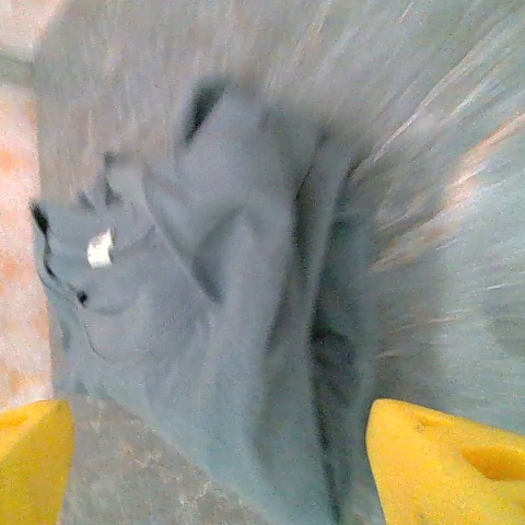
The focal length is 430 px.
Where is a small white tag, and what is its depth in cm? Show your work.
Location: (100, 247)
Edges: (100, 234), (100, 267)
Size in the image = 267 - 234 = 33 px
Physical size ≈ 2.0 cm
Depth = focal length * physical size / size in the image = 430 * 2.0 / 33 = 26.1 cm
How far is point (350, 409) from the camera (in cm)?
17.6
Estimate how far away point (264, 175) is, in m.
0.15
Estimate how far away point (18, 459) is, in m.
0.07
